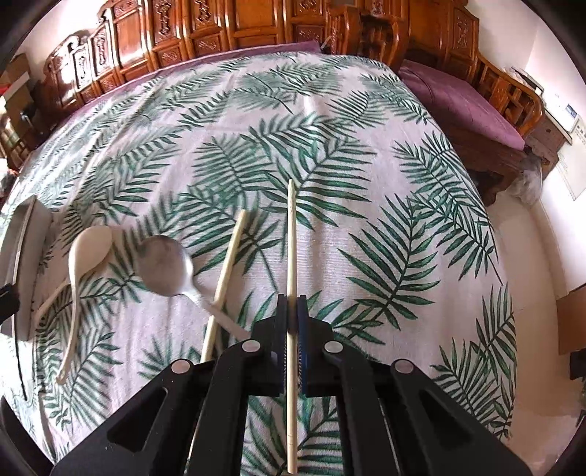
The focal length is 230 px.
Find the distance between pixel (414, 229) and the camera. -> 16.4 centimetres
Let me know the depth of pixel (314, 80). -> 28.4 centimetres
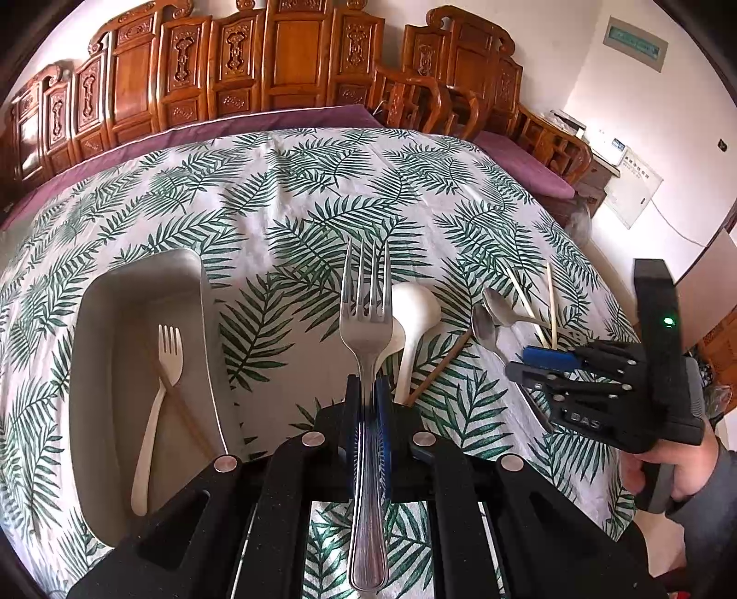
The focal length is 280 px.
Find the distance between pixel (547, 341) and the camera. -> 26.4 centimetres
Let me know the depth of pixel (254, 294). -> 23.8 centimetres
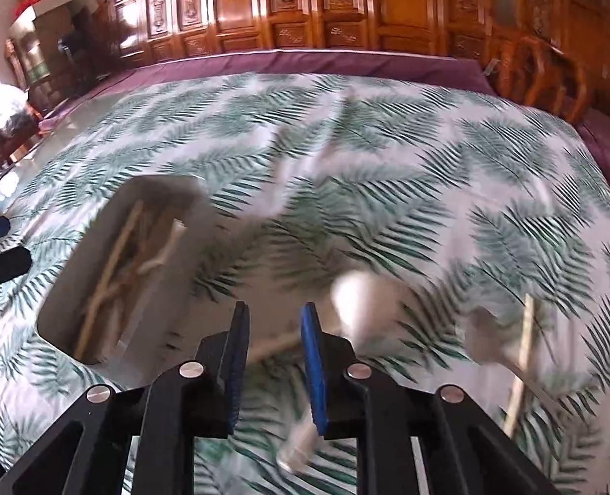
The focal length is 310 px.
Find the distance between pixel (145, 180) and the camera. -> 30.4 centimetres
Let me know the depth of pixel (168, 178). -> 29.7 centimetres
